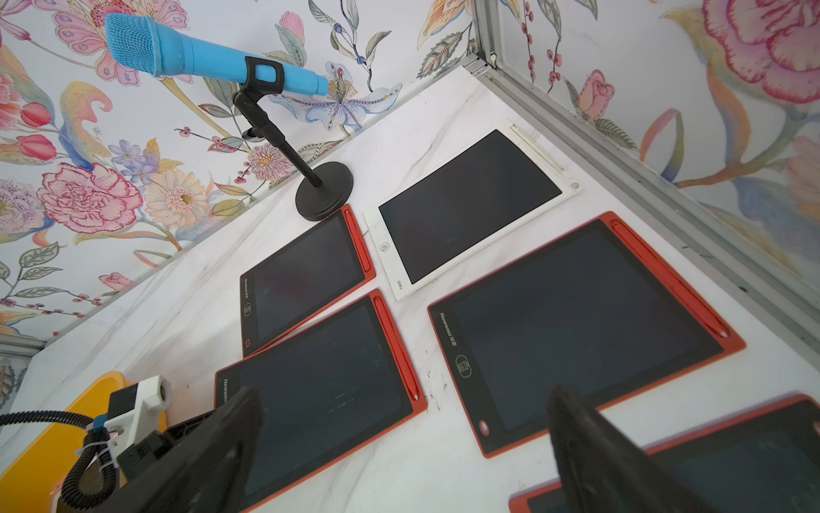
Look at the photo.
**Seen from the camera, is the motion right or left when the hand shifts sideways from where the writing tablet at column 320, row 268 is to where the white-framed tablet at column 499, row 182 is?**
right

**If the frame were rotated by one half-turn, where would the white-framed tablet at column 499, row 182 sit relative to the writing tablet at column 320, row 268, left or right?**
left

